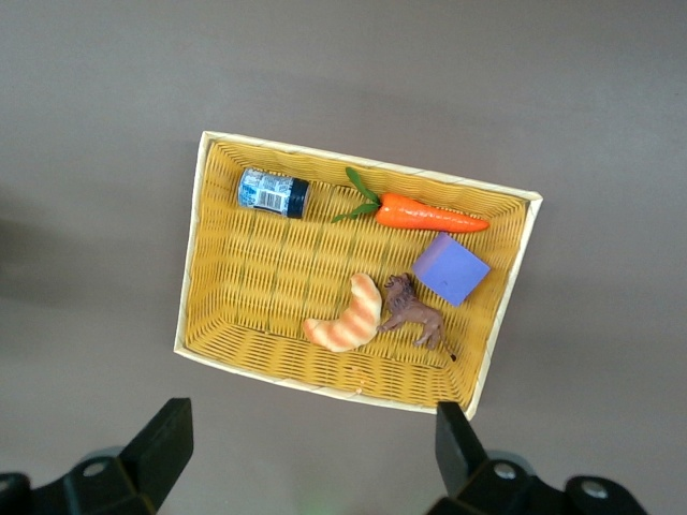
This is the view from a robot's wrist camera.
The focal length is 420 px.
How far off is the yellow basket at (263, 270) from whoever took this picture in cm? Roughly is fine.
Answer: 49 cm
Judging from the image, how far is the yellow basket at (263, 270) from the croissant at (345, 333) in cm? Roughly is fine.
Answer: 12 cm
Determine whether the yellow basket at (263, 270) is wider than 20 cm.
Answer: Yes
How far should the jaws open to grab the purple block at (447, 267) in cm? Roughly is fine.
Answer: 6 cm
